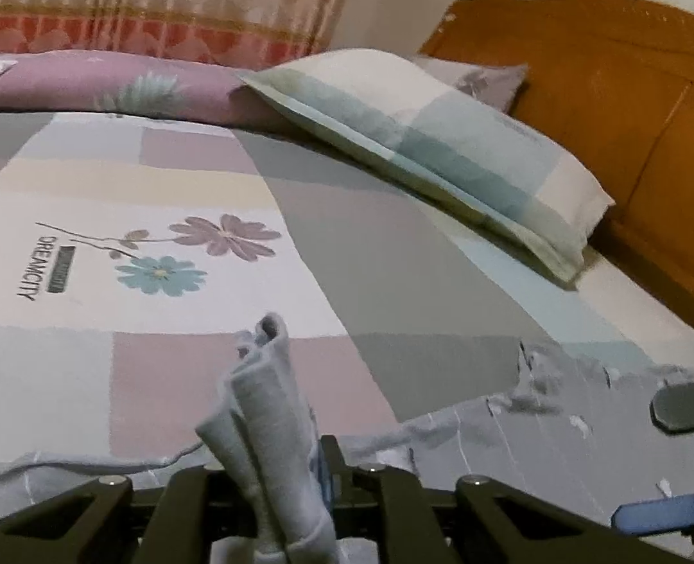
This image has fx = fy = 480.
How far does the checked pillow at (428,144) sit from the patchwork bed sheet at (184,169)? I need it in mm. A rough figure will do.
roughly 387 millimetres

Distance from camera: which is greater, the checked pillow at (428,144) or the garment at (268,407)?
the checked pillow

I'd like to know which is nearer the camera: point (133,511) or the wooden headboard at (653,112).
point (133,511)

